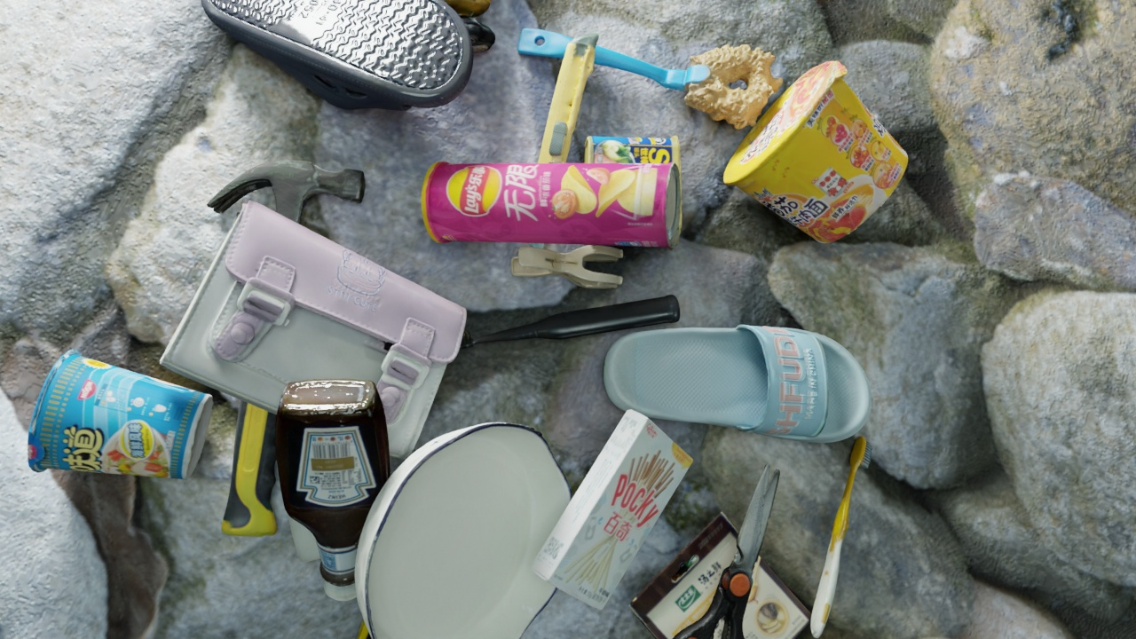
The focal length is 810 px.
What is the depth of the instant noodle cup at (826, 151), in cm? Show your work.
Edges: (840, 62), (731, 185)
True size across the line of sight ≈ 14.9 cm
Apparent size = sqrt((840 - 731)^2 + (185 - 62)^2) = 164 px
Depth = focal length * true size / apparent size = 810 * 14.9 / 164 = 73.6 cm
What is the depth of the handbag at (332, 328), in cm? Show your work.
Edges: (200, 282), (434, 398)
True size across the line of sight ≈ 20.8 cm
Apparent size = sqrt((434 - 200)^2 + (398 - 282)^2) = 261 px
Depth = focal length * true size / apparent size = 810 * 20.8 / 261 = 64.6 cm
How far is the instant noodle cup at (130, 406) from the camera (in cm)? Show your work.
Edges: (32, 414), (210, 414)
True size across the line of sight ≈ 14.2 cm
Apparent size = 210 - 32 = 178 px
Depth = focal length * true size / apparent size = 810 * 14.2 / 178 = 64.6 cm
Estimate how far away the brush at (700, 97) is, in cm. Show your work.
Edges: (524, 28), (762, 110)
True size across the line of sight ≈ 23.9 cm
Apparent size = sqrt((762 - 524)^2 + (110 - 28)^2) = 252 px
Depth = focal length * true size / apparent size = 810 * 23.9 / 252 = 76.8 cm
